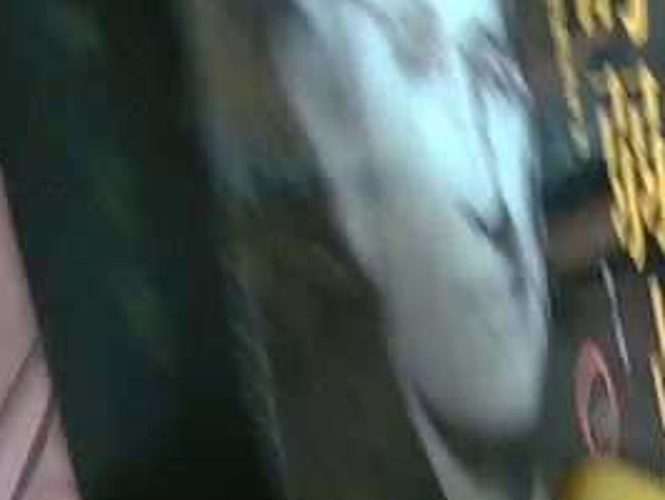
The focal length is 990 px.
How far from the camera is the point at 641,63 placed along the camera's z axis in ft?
0.50

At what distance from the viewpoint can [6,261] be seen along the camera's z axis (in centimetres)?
29.8

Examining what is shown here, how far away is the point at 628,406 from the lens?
130 millimetres

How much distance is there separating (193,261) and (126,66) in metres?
0.01

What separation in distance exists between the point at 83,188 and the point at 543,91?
6.9cm

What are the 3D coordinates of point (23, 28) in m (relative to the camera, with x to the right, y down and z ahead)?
(-0.016, -0.012, 0.058)

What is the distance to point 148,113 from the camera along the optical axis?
0.06 m

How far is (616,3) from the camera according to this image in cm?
14.5

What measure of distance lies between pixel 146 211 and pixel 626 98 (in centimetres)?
10.4

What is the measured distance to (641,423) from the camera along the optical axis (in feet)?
0.44

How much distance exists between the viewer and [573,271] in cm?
11.7

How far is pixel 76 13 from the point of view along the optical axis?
57 millimetres

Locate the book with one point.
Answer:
(383, 198)

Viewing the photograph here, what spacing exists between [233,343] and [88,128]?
14mm

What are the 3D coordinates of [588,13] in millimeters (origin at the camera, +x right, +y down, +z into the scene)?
(35, -32, 132)
